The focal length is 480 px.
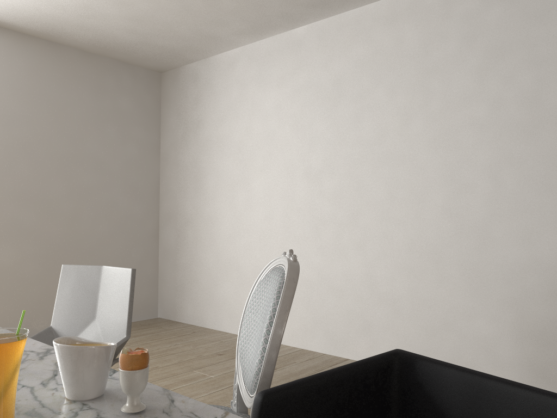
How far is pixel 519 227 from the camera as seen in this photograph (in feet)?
8.46

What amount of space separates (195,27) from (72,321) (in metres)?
2.55

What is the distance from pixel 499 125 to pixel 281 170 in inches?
62.2

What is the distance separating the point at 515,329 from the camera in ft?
8.44

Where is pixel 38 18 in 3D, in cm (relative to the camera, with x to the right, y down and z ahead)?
(-173, -137, 348)

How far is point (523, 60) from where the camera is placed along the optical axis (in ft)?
8.49

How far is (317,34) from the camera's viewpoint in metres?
3.49

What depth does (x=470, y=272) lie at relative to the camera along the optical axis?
2.74 meters

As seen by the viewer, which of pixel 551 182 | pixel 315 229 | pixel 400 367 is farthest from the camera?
pixel 315 229

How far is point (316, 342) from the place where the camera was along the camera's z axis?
11.2 feet

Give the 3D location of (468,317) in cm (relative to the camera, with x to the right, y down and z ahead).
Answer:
(108, 61, 274)

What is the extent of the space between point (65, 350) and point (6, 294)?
10.8 feet

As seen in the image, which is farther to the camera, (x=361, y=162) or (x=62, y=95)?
(x=62, y=95)

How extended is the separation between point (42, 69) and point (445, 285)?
3425 mm

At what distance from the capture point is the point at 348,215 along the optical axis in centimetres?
328

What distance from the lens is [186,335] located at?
3.89 metres

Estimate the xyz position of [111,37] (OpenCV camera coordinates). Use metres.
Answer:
(-1.32, -1.36, 3.83)

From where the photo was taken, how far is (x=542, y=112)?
8.27 ft

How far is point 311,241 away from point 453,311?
43.0 inches

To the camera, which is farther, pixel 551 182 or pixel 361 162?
pixel 361 162

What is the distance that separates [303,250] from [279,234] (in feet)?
0.85

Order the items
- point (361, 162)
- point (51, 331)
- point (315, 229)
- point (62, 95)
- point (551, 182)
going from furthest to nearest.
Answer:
point (62, 95) → point (315, 229) → point (361, 162) → point (551, 182) → point (51, 331)

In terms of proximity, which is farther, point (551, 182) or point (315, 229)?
point (315, 229)
